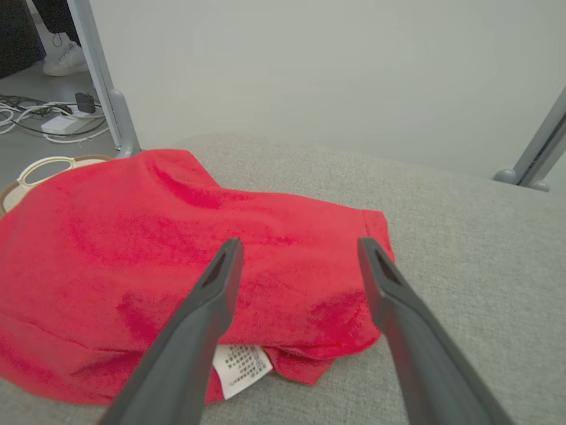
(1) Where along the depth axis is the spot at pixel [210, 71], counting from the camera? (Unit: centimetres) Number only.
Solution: 67.3
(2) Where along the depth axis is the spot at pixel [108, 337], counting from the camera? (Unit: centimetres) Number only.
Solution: 12.0
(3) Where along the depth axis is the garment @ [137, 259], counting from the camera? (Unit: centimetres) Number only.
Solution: 14.5
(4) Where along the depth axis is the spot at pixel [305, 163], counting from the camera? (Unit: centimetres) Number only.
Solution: 32.3
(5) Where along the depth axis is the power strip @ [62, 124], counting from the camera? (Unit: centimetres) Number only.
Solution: 113.5
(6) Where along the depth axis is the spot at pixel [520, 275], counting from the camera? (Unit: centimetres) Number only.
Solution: 19.5
